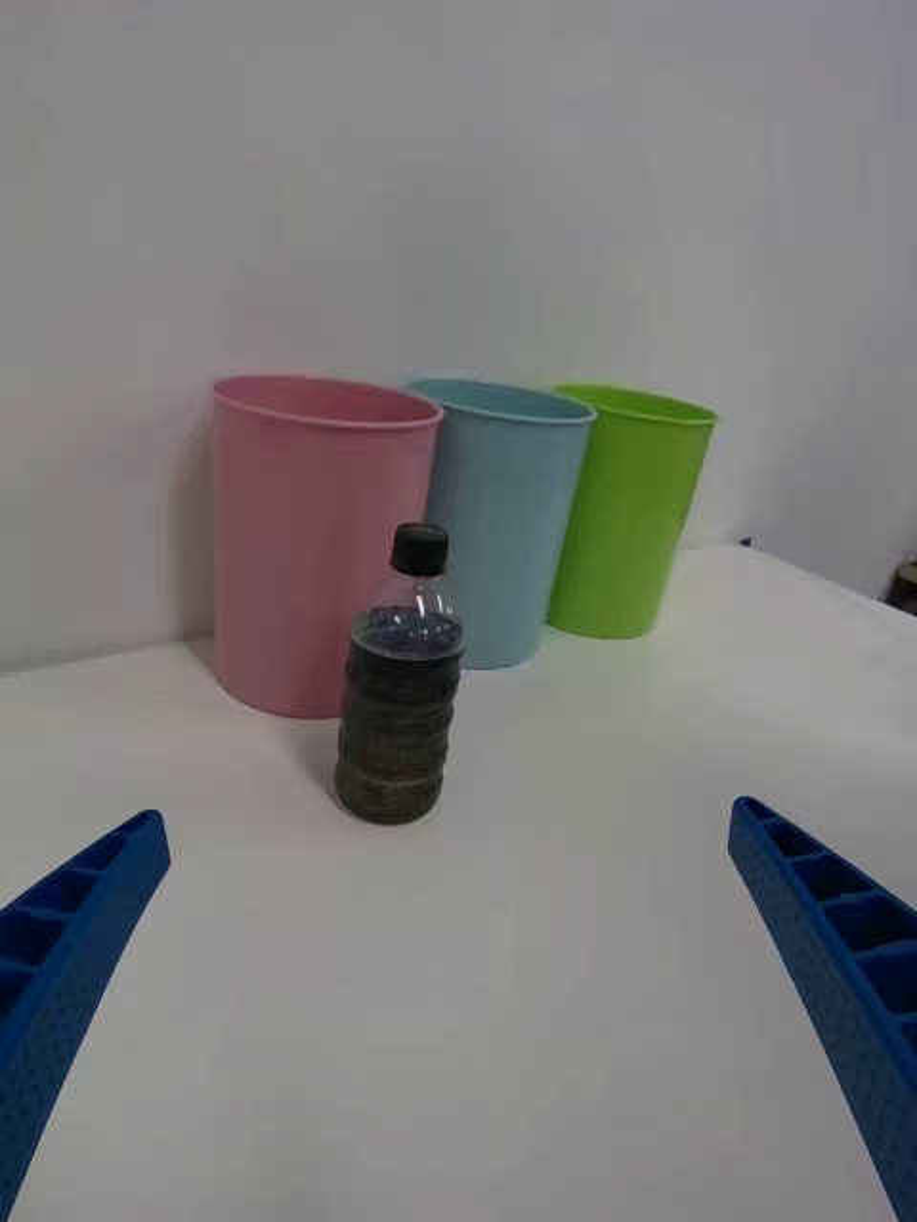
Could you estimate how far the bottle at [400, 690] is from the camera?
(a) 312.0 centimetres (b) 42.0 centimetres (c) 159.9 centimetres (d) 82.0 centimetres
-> (b) 42.0 centimetres
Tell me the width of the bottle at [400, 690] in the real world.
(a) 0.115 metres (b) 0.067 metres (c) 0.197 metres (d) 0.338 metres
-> (b) 0.067 metres
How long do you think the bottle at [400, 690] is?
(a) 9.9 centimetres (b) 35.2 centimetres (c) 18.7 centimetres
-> (c) 18.7 centimetres
